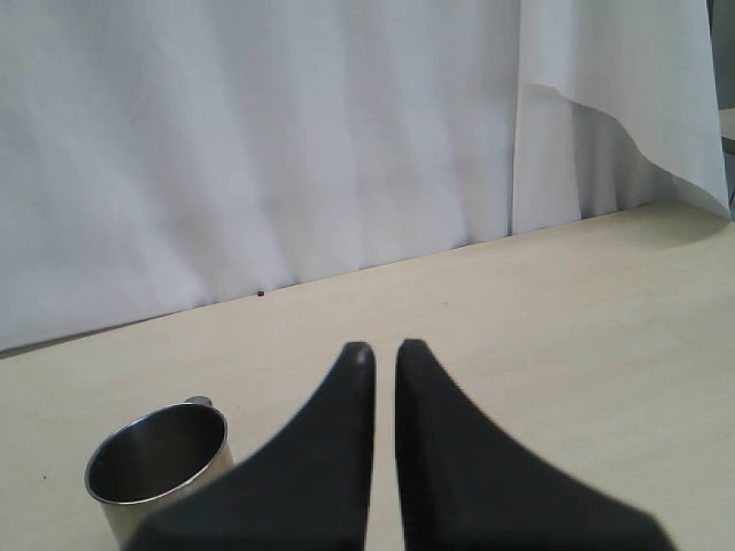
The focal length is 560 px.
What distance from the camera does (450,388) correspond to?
3.70 inches

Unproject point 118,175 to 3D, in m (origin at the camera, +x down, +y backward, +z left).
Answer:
(-0.085, -0.628, 0.273)

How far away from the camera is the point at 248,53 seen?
608 millimetres

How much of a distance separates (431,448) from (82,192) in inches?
25.35

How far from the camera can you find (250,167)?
0.659 m

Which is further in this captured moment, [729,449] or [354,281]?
[354,281]

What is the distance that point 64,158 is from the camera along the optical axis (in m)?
0.608

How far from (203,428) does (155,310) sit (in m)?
0.354

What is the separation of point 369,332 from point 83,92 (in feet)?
1.265

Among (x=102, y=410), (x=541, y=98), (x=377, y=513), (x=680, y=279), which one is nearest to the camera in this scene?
(x=377, y=513)

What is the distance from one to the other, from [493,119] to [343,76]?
0.653 feet

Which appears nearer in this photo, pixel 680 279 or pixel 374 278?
pixel 680 279

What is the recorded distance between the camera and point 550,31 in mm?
663

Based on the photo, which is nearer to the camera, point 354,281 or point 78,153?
point 78,153

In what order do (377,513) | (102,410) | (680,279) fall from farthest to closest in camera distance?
(680,279), (102,410), (377,513)

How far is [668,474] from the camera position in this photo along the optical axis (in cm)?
38.2

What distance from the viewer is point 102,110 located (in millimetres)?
598

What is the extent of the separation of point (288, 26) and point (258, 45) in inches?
1.47

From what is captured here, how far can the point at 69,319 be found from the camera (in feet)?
2.233

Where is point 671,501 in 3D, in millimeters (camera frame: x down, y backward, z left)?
(158, -363, -194)

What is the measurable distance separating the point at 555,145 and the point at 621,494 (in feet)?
1.570

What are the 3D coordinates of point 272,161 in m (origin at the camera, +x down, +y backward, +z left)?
(-0.106, -0.663, 0.110)

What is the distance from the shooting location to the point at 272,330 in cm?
63.7
